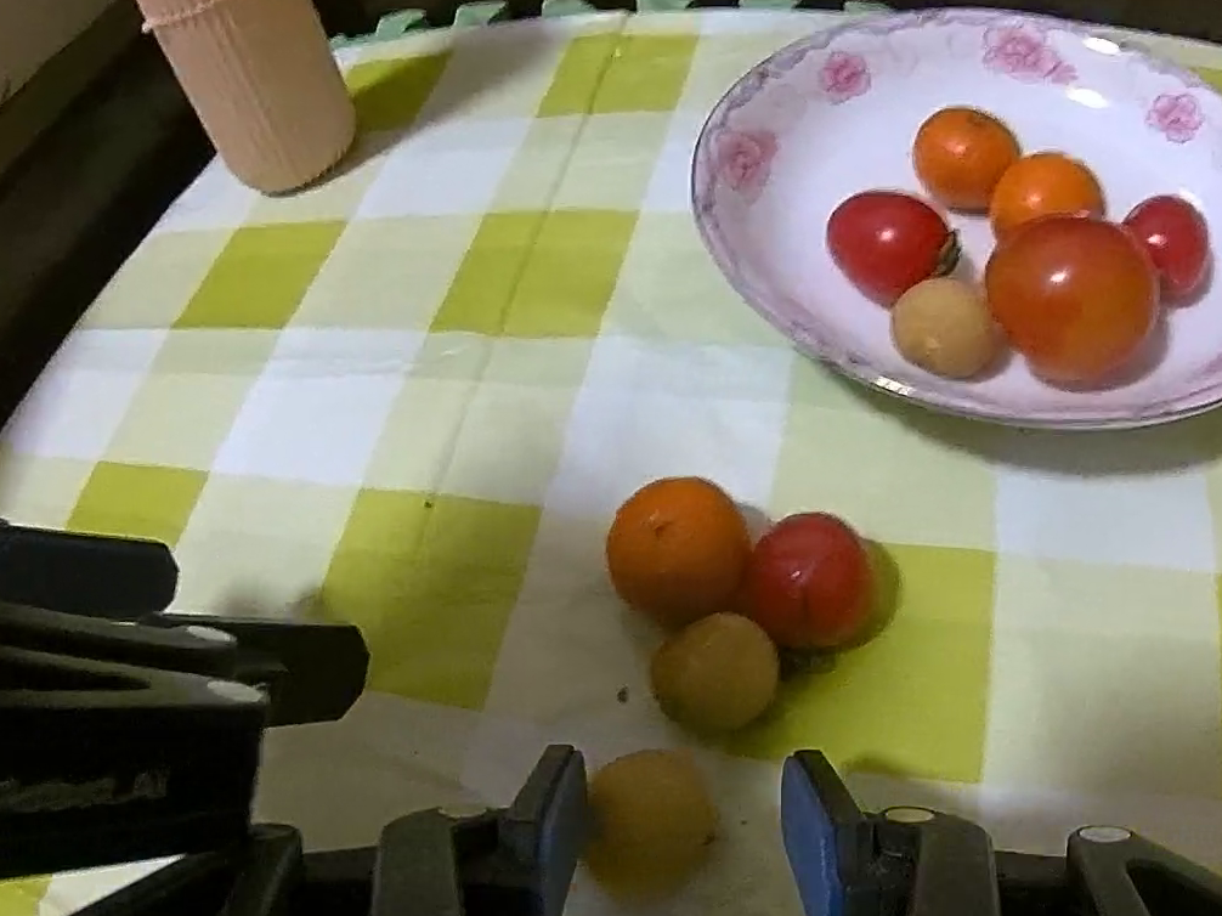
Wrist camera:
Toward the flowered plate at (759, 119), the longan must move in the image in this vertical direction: up.
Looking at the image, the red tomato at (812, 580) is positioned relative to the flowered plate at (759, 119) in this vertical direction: down.
